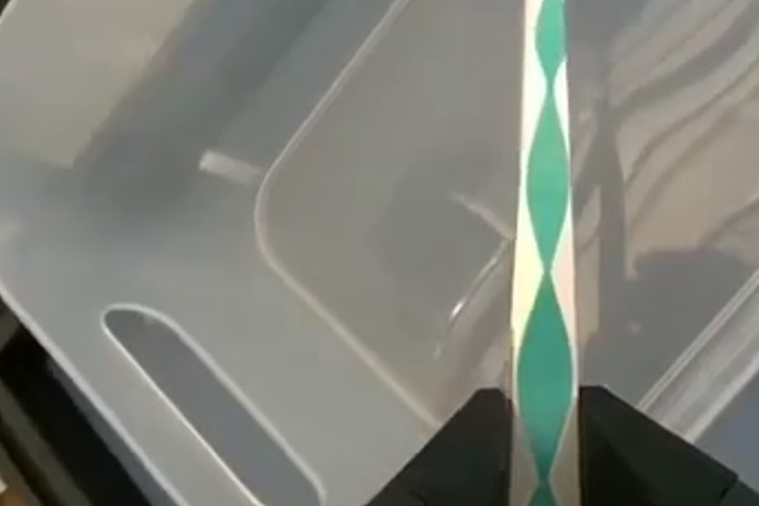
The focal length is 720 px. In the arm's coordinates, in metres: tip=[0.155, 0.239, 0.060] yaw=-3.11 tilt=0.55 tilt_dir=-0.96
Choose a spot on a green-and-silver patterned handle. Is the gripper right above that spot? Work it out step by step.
Green-and-silver patterned handle: at (540, 152)
Going straight down, the gripper lands at: (536, 416)
Offset right in the image ≈ 0.002 m
Offset up in the image ≈ 0.041 m
Image right, in the arm's axes = (cos(yaw), sin(yaw)) = (cos(-3.11), sin(-3.11)) = (-1.000, -0.032)
Image up, in the arm's axes = (-sin(yaw), cos(yaw)) = (0.032, -1.000)
Move = offset right × image right + offset up × image up = 0.002 × (-1.000, -0.032) + 0.041 × (0.032, -1.000) = (-0.001, -0.041) m
Target = tip + move = (0.155, 0.239) + (-0.001, -0.041) = (0.154, 0.198) m
Length of the move = √((-0.001)² + (-0.041)²) = 0.041 m
Lined up (within 0.02 m)? 0.041 ≥ 0.02, so no
